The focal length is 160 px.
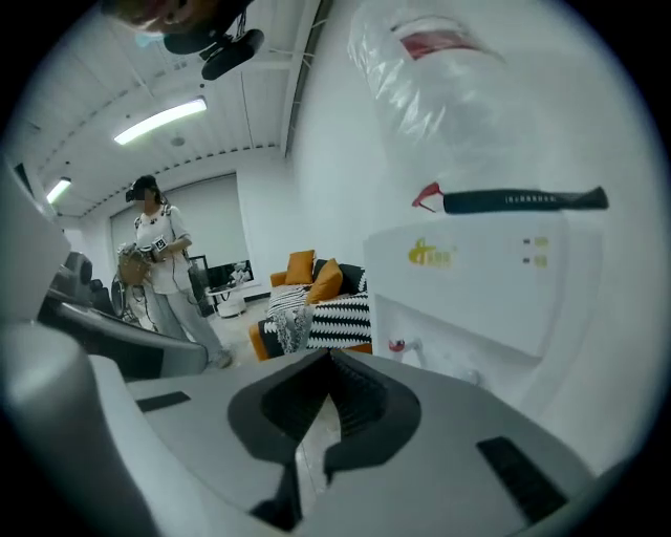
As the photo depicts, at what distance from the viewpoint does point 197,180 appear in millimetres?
2210

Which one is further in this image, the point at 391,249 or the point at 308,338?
the point at 308,338

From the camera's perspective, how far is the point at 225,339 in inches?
60.24

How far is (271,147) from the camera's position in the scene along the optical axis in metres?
2.464

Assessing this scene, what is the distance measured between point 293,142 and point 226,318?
3016 mm

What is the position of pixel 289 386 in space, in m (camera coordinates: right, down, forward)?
(-0.021, 0.056, 0.065)

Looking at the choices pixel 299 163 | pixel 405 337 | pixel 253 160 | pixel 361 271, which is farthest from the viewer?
pixel 253 160

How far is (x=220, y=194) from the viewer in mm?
2441

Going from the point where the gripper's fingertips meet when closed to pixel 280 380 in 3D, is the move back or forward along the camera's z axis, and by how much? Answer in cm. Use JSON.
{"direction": "back", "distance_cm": 4.4}

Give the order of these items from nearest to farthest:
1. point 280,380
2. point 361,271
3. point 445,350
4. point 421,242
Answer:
point 280,380, point 421,242, point 445,350, point 361,271

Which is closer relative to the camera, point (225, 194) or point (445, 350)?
point (445, 350)

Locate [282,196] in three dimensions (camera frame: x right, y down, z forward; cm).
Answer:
(-92.8, -132.7, 263.2)

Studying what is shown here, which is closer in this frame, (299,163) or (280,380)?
(280,380)

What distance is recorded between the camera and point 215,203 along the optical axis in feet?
8.001

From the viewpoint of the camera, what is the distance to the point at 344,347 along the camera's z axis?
0.648m

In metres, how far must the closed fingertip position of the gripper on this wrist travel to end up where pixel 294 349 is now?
0.569

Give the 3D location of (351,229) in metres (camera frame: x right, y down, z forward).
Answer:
(0.117, -0.274, 1.032)

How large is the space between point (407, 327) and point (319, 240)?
166.2cm

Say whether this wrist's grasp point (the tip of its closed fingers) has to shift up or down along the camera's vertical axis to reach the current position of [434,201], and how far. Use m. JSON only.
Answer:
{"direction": "up", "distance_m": 0.148}

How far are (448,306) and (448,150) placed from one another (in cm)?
18.2

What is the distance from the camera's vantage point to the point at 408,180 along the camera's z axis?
0.228 m

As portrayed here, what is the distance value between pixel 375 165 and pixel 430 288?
0.727 metres

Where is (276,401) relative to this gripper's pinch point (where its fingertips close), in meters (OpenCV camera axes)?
(-0.018, 0.003, -0.052)

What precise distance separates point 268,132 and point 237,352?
3205 mm

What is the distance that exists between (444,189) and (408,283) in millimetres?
132

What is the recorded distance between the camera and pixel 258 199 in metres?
2.535

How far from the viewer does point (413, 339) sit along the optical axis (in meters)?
0.243
